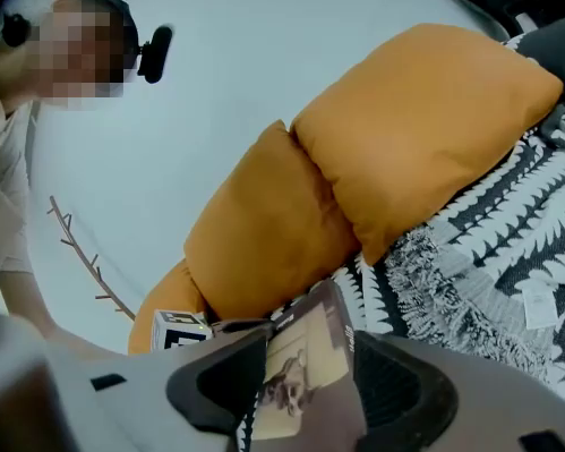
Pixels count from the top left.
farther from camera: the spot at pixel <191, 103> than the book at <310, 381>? yep
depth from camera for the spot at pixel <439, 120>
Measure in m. 0.148 metres
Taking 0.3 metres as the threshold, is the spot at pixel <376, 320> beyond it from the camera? nope
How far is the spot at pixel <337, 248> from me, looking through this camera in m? 0.302 metres
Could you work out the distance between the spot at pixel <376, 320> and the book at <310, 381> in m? 0.101 metres
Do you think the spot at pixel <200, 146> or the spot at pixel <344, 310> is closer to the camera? the spot at pixel <344, 310>
